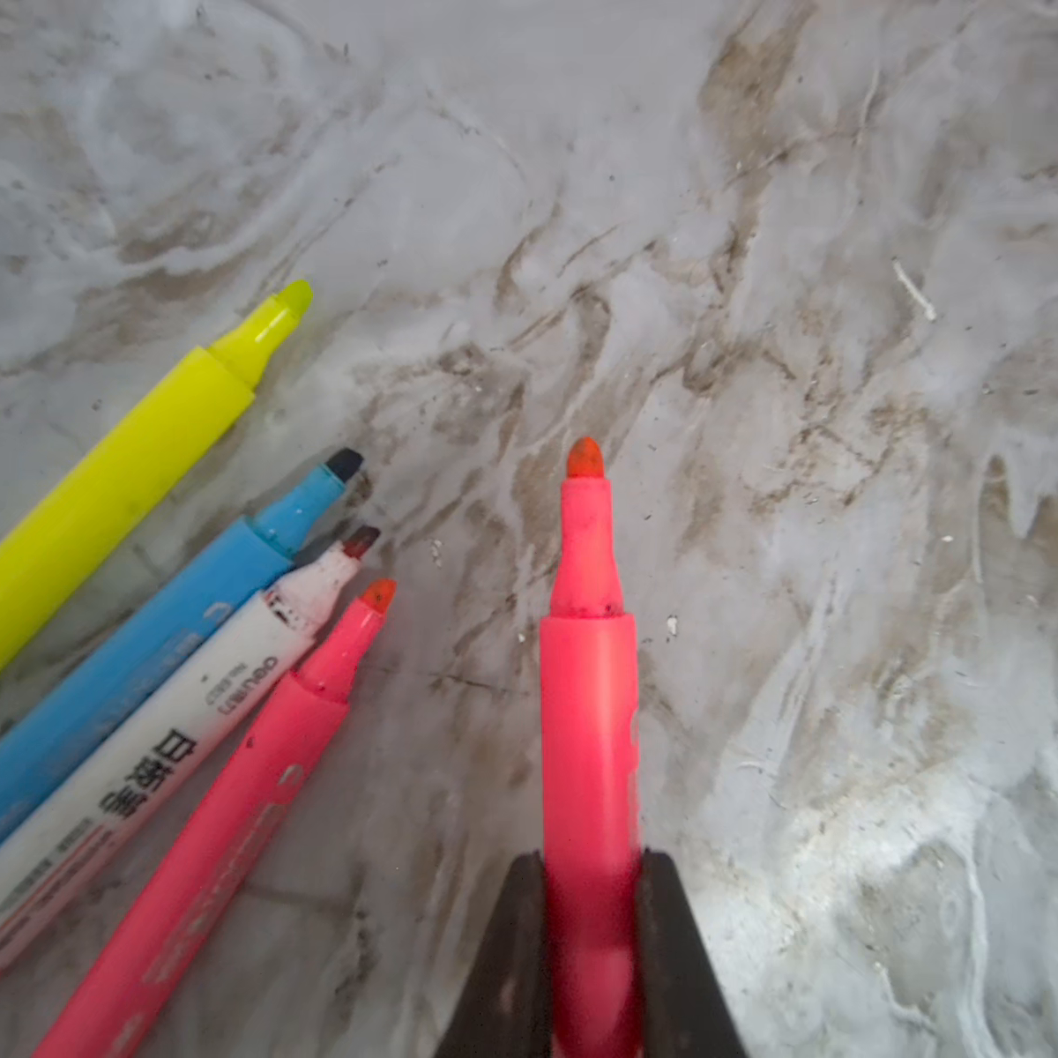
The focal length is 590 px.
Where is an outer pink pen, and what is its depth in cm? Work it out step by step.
Position in the image: (126, 989)
Endpoints: (198, 808), (261, 850)
Apparent size = sqrt((261 - 198)^2 + (850 - 808)^2) = 76 px
True size ≈ 1.5 cm
Distance = focal length * true size / apparent size = 590 * 1.5 / 76 = 11.6 cm
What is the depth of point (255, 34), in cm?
15.6
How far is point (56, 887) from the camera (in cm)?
11.3
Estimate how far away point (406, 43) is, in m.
0.160
